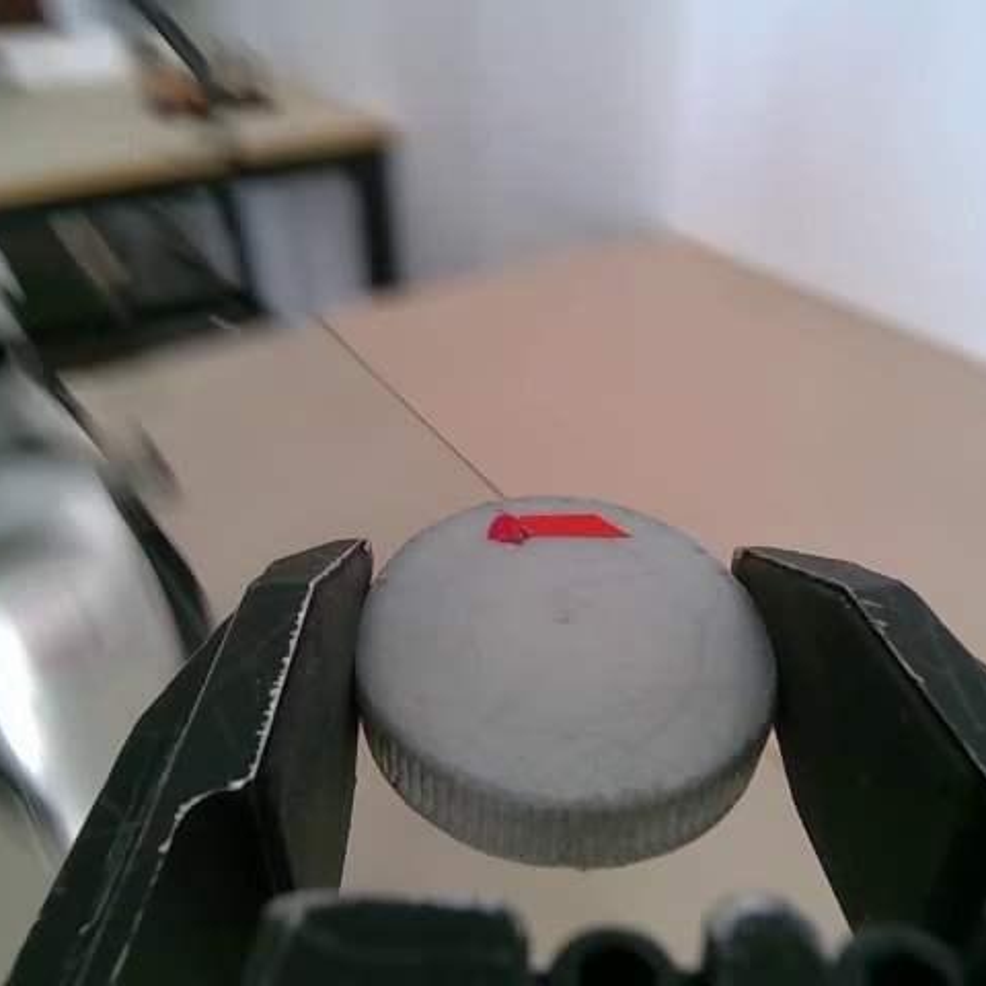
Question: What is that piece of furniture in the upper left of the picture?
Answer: It's a table with a light-coloured top and dark legs.

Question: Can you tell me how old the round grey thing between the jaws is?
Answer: No, I can't tell its age from a photo.

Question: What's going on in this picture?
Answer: A dark two-jawed gripper is holding a round grey disc with ridged edges and a red mark on top, with a light brown surface, a table and pale walls blurred behind it.

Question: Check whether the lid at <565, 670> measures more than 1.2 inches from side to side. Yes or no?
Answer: Yes

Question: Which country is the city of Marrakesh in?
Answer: Marrakesh is in Morocco.

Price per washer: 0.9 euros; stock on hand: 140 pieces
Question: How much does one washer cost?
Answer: One washer costs 0.9 euros.

